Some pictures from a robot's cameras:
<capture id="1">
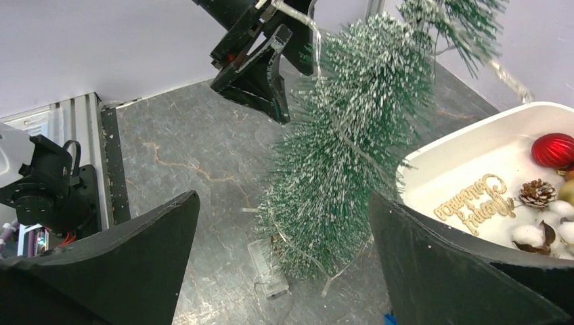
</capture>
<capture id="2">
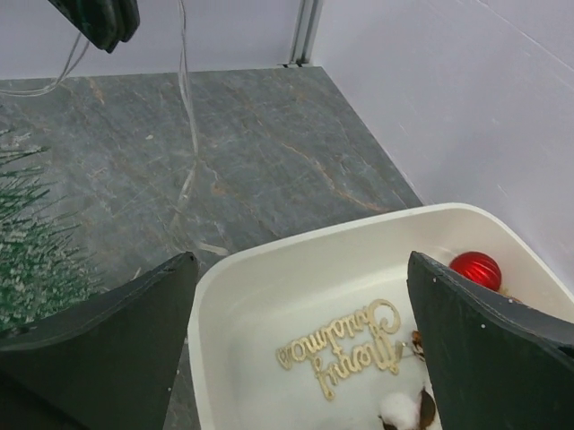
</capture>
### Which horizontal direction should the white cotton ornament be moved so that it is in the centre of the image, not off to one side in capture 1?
Left

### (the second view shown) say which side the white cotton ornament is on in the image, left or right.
Right

